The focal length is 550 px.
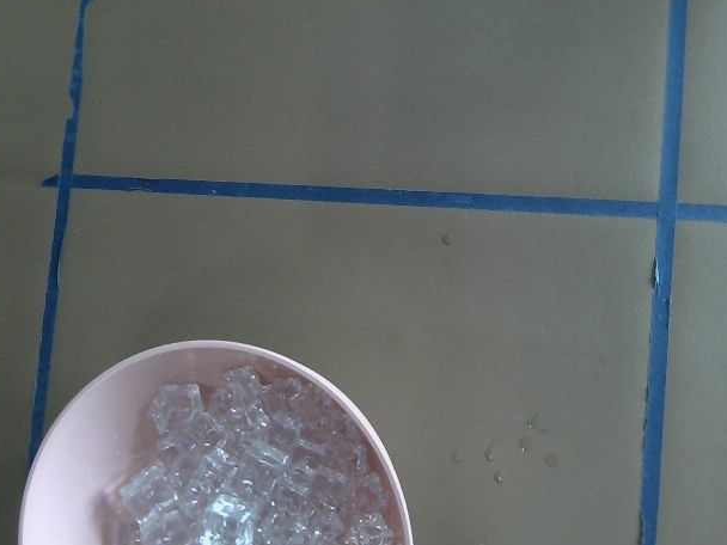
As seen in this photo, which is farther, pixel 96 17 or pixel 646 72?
pixel 96 17

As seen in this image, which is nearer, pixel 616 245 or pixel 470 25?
pixel 616 245

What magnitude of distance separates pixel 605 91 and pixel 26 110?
403 millimetres

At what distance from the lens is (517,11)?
35.4cm

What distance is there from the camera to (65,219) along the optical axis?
1.307ft

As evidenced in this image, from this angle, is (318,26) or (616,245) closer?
(616,245)

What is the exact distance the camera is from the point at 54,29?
409 mm

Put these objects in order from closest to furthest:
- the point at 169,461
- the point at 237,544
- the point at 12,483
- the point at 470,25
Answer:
1. the point at 237,544
2. the point at 169,461
3. the point at 470,25
4. the point at 12,483

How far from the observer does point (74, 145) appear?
1.313 feet

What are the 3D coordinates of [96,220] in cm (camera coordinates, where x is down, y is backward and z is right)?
(-3.7, -39.4, -18.9)

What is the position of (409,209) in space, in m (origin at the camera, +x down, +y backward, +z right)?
(-0.041, -0.359, 0.030)

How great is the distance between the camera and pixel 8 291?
402 mm

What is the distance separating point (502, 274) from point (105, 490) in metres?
0.273

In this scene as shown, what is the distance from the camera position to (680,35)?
337mm

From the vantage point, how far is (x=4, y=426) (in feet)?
1.301

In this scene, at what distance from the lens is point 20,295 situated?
1.314 feet

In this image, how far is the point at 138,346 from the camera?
1.259ft

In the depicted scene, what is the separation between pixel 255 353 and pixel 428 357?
0.407 ft

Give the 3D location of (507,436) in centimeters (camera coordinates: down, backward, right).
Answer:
(10.2, -34.0, 8.9)

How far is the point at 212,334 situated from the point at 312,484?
4.88 inches

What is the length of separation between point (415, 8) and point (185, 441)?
311 mm

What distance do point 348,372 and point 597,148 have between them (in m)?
0.211

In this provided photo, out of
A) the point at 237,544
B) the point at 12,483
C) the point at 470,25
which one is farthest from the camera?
the point at 12,483
